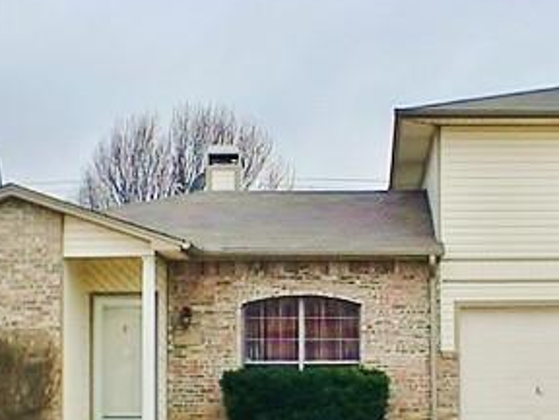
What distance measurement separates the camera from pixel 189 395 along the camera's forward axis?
19587 millimetres

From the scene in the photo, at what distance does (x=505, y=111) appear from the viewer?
19.0m

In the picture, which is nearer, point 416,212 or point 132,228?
point 132,228

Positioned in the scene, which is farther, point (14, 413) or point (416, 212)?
point (416, 212)

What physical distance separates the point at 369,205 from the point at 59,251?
6.31m

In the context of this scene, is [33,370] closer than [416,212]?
Yes

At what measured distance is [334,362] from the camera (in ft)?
64.2

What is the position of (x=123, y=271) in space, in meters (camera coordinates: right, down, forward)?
(-2.41, 0.95, 19.69)

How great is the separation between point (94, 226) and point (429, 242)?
5.12 metres

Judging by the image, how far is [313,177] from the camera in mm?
44835

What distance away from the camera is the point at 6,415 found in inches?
712

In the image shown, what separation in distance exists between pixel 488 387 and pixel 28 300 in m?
6.98

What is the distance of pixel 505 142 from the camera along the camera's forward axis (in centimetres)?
1933

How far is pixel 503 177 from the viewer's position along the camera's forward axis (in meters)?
19.3

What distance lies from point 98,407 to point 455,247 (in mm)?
6071

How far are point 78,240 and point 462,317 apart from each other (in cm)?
590

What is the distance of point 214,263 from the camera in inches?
778

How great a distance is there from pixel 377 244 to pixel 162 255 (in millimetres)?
3301

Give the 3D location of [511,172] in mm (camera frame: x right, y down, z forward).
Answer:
(3567, -582, 19299)

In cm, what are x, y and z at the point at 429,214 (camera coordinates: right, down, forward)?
(257, 8, 2146)

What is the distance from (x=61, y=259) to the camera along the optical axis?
18.5 metres
